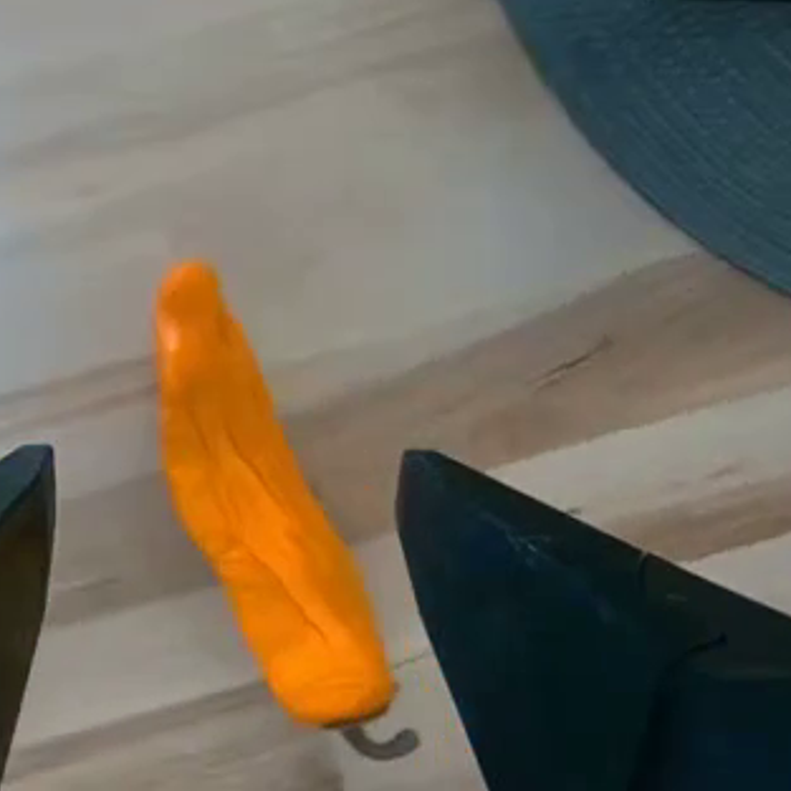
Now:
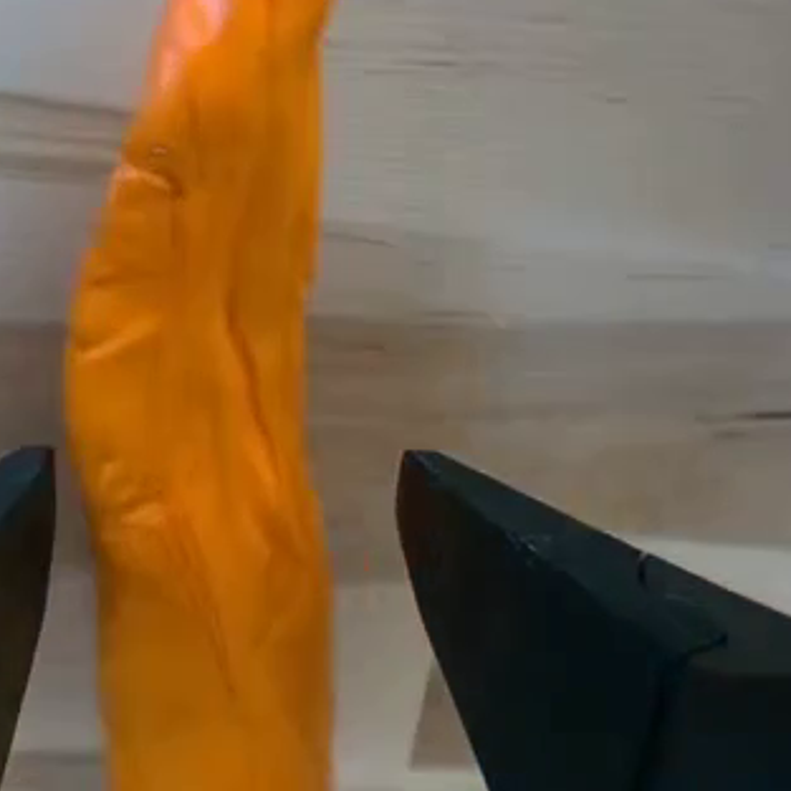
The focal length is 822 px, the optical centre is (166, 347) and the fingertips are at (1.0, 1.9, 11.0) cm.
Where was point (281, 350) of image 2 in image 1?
[265, 461]
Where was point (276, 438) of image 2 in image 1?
[282, 499]
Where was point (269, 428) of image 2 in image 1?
[276, 496]
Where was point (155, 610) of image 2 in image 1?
[255, 596]
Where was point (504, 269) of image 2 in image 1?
[372, 354]
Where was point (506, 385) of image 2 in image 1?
[402, 410]
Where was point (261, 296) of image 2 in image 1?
[249, 439]
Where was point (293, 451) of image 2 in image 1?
[298, 498]
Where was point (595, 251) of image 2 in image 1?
[418, 325]
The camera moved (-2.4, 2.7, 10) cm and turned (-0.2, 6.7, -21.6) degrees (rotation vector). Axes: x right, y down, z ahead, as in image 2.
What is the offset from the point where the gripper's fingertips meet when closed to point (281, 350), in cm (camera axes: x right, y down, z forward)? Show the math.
Same point in image 1: (265, 461)
Lens distortion: small
Corrected for the turn = (265, 461) rotated by (0.2, -6.7, 21.6) degrees = (123, 468)
Parallax in x = 123 - 281 = -158 px
Pixels from centre = 123 - 166 = -43 px
Depth = (focal length * move right - pixels from centre * move ahead) / parallax = (822 * (-2.4) - (-43) * 10) / (-158) = (-1972.8 - (-430)) / (-158) = -1542.8 / (-158) = 9.8 cm
Right of the camera = (x - centre x) * depth / focal length = (281 - 166) * 9.8 / 822 = 1.4 cm
Down from the camera = (y - centre y) * depth / focal length = (350 - 347) * 9.8 / 822 = 0.0 cm
Offset = (right, down, depth) - fingertips = (1.4, 0.0, 9.8) - (1.0, 1.9, 11.0) = (0.4, -1.9, -1.2) cm
Between the fingers? no
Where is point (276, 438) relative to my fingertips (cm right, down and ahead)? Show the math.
Same point in image 1: (282, 499)
Lens distortion: small
Corrected for the turn = (282, 499) rotated by (0.2, -6.7, 21.6) degrees = (124, 509)
Parallax in x = 124 - 276 = -152 px
Pixels from centre = 124 - 166 = -42 px
Depth = (focal length * move right - pixels from centre * move ahead) / parallax = (822 * (-2.4) - (-42) * 10) / (-152) = (-1972.8 - (-420)) / (-152) = -1552.8 / (-152) = 10.2 cm
Right of the camera = (x - centre x) * depth / focal length = (276 - 166) * 10.2 / 822 = 1.4 cm
Down from the camera = (y - centre y) * depth / focal length = (438 - 347) * 10.2 / 822 = 1.1 cm
Offset = (right, down, depth) - fingertips = (1.4, 1.1, 10.2) - (1.0, 1.9, 11.0) = (0.4, -0.8, -0.8) cm
Between the fingers? yes
